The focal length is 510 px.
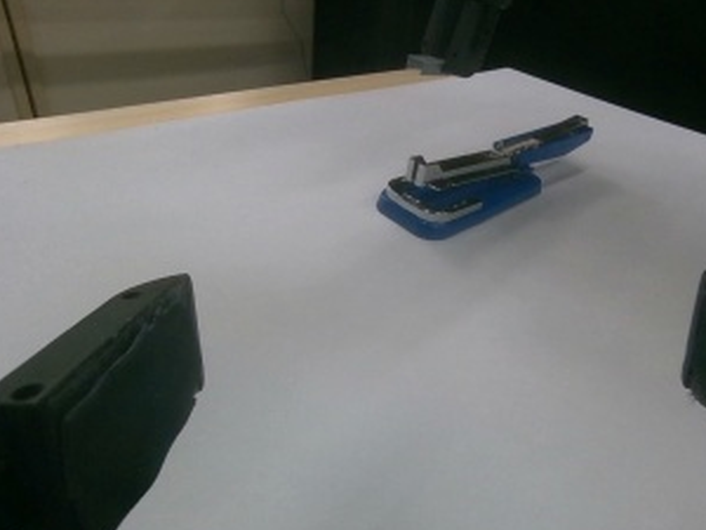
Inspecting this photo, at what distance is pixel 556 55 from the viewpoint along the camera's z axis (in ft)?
3.268

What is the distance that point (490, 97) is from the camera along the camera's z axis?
1.892 ft

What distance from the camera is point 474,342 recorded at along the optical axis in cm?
24.5

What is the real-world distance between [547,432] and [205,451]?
0.438ft

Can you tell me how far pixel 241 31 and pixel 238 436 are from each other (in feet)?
5.866

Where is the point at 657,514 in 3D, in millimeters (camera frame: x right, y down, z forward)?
(111, 91, 179)

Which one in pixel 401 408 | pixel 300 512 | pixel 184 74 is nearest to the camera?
pixel 300 512

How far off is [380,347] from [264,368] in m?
0.053

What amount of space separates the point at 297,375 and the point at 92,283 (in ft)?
0.381

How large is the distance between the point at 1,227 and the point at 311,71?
183.6 cm

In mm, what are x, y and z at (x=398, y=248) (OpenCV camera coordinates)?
(28, -10, 306)

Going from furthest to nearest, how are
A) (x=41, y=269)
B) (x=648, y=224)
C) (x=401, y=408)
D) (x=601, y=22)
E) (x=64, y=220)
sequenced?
(x=601, y=22) > (x=648, y=224) > (x=64, y=220) > (x=41, y=269) > (x=401, y=408)

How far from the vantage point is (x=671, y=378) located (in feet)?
0.772

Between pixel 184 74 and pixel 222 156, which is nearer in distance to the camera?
pixel 222 156

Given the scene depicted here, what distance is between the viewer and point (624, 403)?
221 millimetres

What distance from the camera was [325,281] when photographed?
27.4 cm

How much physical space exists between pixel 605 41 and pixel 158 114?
2.744ft

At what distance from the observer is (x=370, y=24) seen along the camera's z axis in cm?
152.9

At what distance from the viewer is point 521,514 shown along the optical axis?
175mm

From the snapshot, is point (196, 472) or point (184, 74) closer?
point (196, 472)

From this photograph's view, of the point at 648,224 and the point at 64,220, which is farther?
the point at 648,224

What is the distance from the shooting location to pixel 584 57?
3.105 ft

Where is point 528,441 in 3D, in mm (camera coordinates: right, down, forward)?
(71, 71, 201)
